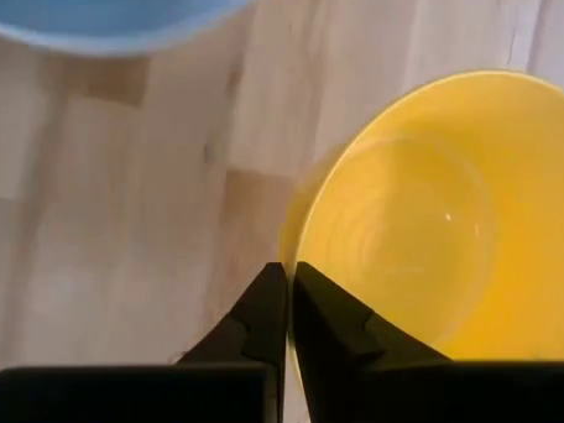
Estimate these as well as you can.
**Question:** Find the distance between the spot at pixel column 181, row 176 and the camera.
Options: 12.0 cm | 19.0 cm
**Answer:** 19.0 cm

**Question:** Find the distance between the wooden tabletop seen at column 37, row 234 and the camera.
Options: 35.4 cm | 74.1 cm | 155.2 cm | 16.9 cm
**Answer:** 16.9 cm

**Question:** Find the distance between the yellow bowl seen at column 469, row 220 and the camera.
Options: 15.7 cm | 31.8 cm | 64.7 cm
**Answer:** 15.7 cm

